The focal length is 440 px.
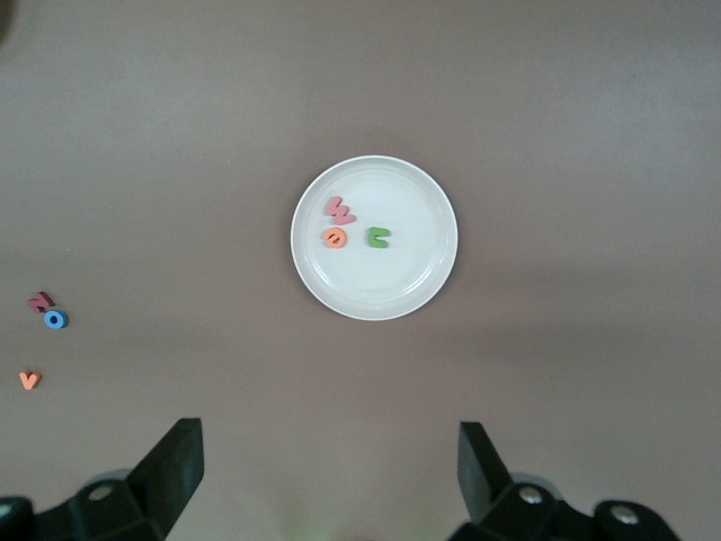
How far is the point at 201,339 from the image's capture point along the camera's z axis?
0.578 meters

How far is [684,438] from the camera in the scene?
23.33 inches

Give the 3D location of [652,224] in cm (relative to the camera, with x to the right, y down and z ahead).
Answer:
(35.5, -5.8, 53.0)

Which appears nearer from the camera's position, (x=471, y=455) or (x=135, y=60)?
(x=471, y=455)

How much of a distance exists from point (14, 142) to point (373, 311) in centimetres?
48.4

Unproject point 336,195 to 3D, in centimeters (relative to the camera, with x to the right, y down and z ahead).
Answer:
(-3.2, -9.2, 52.4)

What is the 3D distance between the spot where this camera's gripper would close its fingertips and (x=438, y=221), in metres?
0.392

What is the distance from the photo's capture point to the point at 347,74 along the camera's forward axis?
499mm

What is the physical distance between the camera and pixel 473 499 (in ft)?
0.423

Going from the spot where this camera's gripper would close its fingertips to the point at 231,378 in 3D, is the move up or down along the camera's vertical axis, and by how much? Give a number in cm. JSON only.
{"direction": "down", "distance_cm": 8.4}

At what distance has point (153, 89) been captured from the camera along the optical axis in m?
0.507

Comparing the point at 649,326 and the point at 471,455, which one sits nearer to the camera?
the point at 471,455

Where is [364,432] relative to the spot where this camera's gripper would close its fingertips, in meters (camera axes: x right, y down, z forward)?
(0.012, 0.162, 0.440)

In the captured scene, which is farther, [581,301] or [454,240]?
[581,301]

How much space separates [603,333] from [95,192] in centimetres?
66.8

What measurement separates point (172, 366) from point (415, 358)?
1.074ft

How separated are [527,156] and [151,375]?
0.565 metres

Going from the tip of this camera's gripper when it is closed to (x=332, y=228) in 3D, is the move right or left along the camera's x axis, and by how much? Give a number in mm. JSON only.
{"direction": "left", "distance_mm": 26}

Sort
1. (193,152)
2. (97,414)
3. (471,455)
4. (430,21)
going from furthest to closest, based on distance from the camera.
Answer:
(97,414) > (193,152) > (430,21) > (471,455)

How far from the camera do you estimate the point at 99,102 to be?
511 mm

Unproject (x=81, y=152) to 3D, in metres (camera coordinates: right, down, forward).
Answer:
(-0.342, -0.145, 0.525)

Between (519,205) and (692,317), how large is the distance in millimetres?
272

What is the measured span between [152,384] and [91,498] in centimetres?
55.2

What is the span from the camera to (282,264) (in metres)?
0.552

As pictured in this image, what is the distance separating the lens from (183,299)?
0.566 metres

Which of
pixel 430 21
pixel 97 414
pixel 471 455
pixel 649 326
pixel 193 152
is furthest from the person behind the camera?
pixel 97 414

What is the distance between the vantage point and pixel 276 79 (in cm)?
50.2
